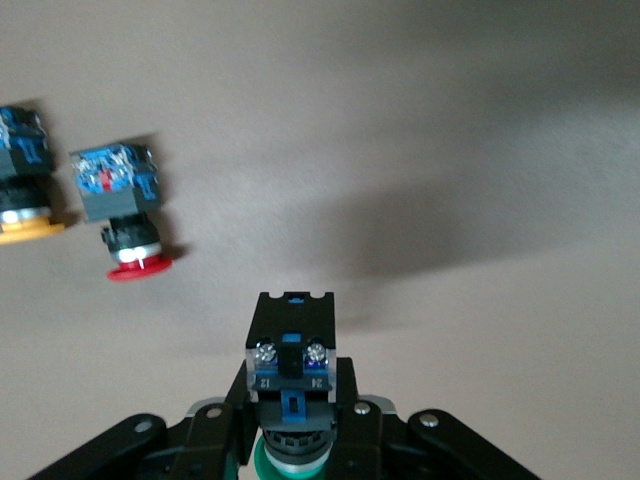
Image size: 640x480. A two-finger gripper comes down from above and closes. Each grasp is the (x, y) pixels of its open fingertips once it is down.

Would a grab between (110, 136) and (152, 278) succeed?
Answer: Yes

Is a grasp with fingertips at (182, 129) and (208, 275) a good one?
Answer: No

